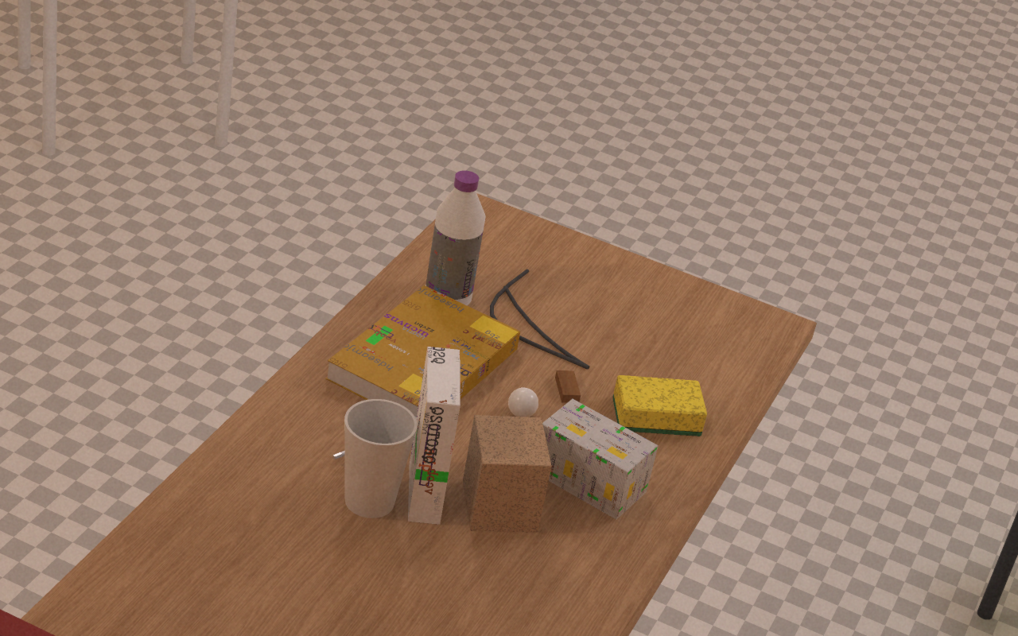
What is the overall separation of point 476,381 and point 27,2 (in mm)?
2405

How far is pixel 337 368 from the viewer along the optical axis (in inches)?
89.39

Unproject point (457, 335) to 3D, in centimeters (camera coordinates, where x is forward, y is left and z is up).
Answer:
(234.9, 6.3, -2.2)

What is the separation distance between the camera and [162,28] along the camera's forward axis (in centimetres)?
468.1

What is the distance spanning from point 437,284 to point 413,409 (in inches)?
9.61

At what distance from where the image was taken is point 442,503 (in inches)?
82.22

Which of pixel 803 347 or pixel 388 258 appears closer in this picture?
pixel 803 347

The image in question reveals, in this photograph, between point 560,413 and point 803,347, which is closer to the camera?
point 560,413

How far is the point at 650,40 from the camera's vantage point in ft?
16.483

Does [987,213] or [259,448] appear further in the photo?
[987,213]

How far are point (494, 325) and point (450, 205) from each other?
15.9cm

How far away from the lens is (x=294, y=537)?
6.743 ft

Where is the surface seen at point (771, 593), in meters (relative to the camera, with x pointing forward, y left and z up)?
(3.348, -0.460, -0.483)

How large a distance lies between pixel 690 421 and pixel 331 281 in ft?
5.715

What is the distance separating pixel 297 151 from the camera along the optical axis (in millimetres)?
4309

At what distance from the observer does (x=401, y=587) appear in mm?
2018

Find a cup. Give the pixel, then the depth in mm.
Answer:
[375,455], 2033 mm

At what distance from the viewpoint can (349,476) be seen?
2.074 meters
